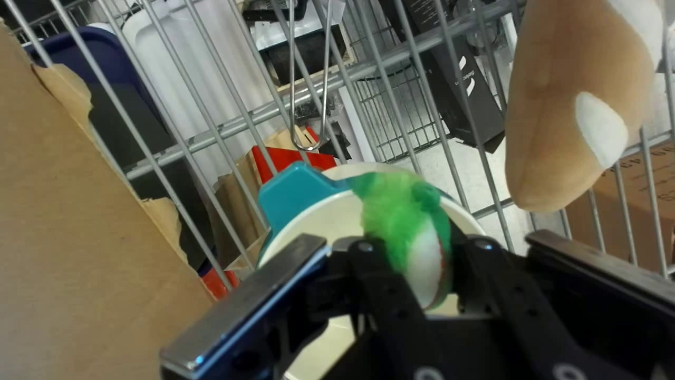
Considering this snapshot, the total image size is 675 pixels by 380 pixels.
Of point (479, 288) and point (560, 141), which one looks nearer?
point (479, 288)

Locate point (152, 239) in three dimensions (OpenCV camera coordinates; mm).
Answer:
(-114, 30, 237)

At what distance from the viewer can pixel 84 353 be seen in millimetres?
187

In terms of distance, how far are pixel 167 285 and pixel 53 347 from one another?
0.070m

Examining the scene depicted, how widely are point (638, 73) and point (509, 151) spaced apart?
63 mm

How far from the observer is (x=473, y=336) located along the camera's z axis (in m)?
0.091

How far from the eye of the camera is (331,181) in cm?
19.1

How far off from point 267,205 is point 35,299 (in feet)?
0.365

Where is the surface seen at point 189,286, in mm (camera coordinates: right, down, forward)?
(-98, 63, 255)

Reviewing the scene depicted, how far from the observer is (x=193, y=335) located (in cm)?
8.8

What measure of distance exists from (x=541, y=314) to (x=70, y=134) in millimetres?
235

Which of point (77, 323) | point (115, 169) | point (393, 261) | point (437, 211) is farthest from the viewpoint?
point (115, 169)

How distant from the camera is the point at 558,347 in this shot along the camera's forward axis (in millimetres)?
76

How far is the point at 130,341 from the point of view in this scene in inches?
8.25

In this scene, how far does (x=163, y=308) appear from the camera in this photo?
23.4 cm

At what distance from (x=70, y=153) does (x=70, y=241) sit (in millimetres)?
48

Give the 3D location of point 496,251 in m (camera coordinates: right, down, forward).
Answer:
(0.051, 0.020, 0.126)

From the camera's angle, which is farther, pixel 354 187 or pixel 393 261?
pixel 354 187

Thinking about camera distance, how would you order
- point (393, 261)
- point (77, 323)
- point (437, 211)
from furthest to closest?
1. point (77, 323)
2. point (437, 211)
3. point (393, 261)

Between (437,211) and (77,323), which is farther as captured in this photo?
(77,323)

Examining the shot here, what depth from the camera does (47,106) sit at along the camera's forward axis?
20.3 cm

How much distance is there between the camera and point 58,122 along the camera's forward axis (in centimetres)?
20.6

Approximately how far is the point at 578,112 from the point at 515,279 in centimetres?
11.4
